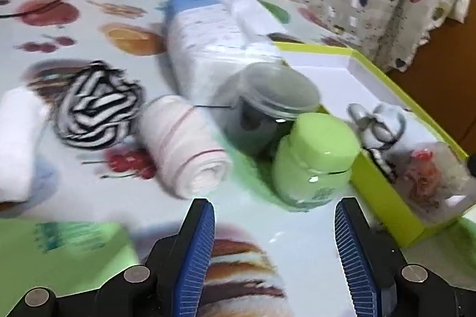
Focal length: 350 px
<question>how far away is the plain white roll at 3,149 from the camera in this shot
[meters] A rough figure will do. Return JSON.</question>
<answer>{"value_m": 0.18}</answer>
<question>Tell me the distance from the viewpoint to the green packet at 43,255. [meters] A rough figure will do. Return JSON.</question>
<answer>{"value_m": 0.16}</answer>
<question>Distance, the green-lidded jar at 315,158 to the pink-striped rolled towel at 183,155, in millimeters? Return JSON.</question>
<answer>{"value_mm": 88}</answer>
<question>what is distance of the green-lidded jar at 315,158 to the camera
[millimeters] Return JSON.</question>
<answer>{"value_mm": 234}</answer>
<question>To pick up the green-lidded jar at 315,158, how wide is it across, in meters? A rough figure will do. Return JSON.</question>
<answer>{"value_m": 0.06}</answer>
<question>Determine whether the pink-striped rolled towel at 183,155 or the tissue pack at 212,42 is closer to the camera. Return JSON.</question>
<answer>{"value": "pink-striped rolled towel"}</answer>
